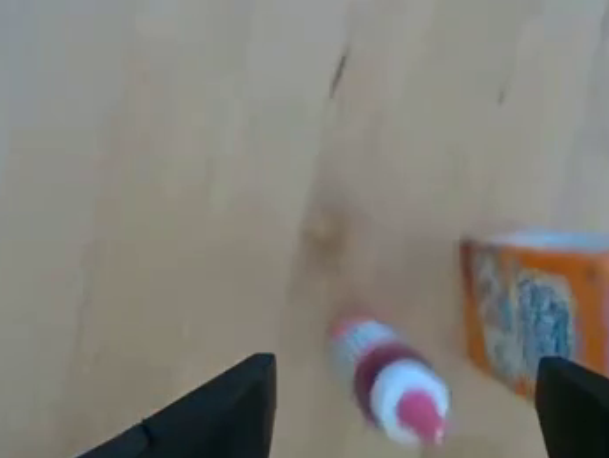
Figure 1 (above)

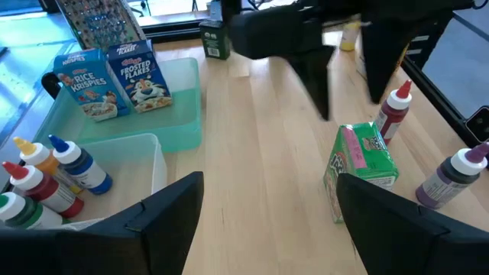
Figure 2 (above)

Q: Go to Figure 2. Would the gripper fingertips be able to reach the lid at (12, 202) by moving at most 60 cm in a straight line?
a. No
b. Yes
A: b.
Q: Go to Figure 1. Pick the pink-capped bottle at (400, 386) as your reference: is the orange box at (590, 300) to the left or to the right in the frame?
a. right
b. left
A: a.
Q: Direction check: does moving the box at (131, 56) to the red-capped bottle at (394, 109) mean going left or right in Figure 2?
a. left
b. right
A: b.
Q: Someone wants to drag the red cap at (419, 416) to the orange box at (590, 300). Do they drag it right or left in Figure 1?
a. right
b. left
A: a.
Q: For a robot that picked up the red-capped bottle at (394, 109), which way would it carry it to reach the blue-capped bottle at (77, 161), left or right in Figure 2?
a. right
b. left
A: b.
